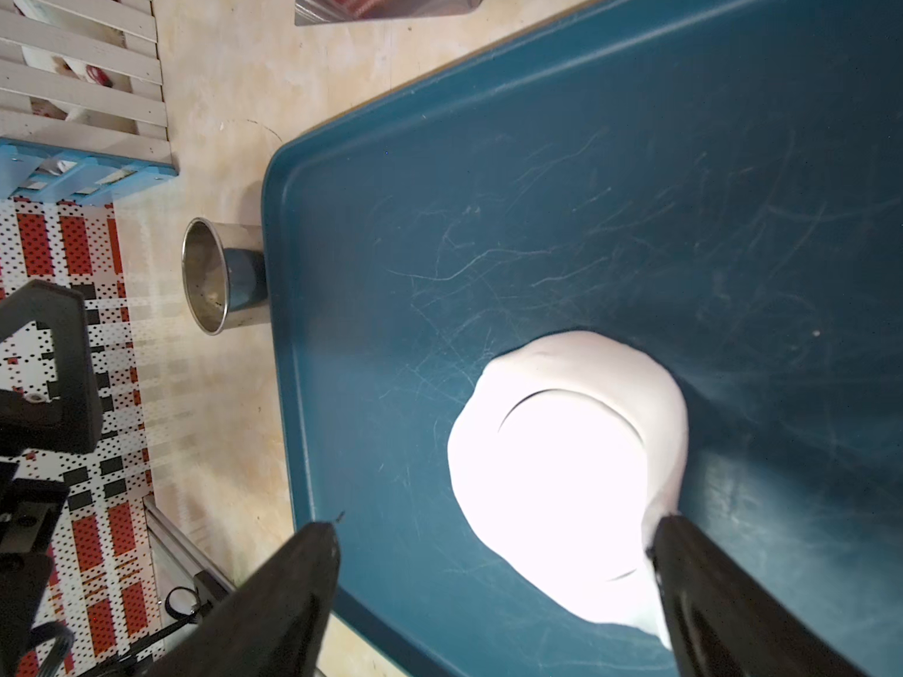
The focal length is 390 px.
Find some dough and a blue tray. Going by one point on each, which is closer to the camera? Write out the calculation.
Dough: at (566, 444), depth ≈ 14.2 cm
Blue tray: at (739, 176), depth ≈ 10.8 cm
Comparison: 10.8 < 14.2
Closer: blue tray
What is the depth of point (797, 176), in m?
0.10
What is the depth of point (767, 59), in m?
0.10
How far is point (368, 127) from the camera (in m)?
0.19
